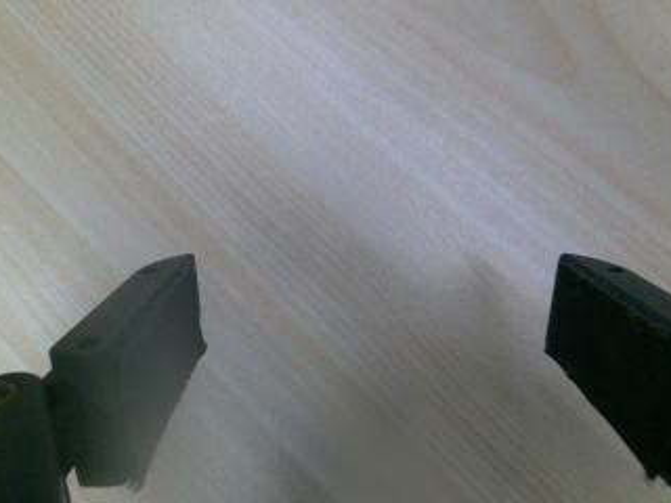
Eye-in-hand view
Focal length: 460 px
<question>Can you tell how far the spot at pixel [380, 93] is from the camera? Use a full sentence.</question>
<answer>The estimated depth of the spot at pixel [380, 93] from the camera is 132 mm.</answer>
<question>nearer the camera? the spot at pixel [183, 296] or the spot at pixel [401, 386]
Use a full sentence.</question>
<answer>In this photo, of the spot at pixel [183, 296] and the spot at pixel [401, 386], the one closer to the camera is the spot at pixel [183, 296].</answer>
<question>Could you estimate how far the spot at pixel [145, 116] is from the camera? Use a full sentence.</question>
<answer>The estimated depth of the spot at pixel [145, 116] from the camera is 136 mm.</answer>
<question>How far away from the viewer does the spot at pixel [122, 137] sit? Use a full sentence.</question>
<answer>The spot at pixel [122, 137] is at a depth of 136 mm.</answer>
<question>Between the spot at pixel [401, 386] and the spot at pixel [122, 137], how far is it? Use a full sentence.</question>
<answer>Measured point to point, the spot at pixel [122, 137] and the spot at pixel [401, 386] are 111 mm apart.</answer>
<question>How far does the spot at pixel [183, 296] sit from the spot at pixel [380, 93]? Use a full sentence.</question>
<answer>A string stretched from the spot at pixel [380, 93] to the spot at pixel [183, 296] would measure 81 mm.</answer>
